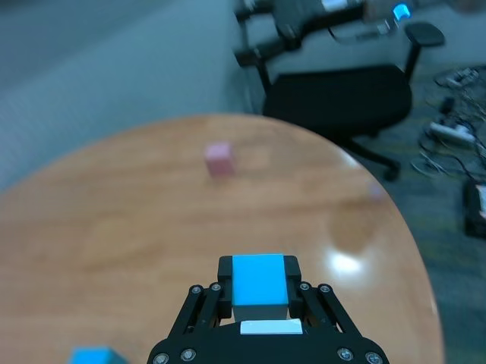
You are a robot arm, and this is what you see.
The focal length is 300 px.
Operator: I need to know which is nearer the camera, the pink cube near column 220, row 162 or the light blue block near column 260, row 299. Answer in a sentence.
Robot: The nearer one is the light blue block.
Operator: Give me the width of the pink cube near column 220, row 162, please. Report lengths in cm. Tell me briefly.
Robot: About 3.4 centimetres.
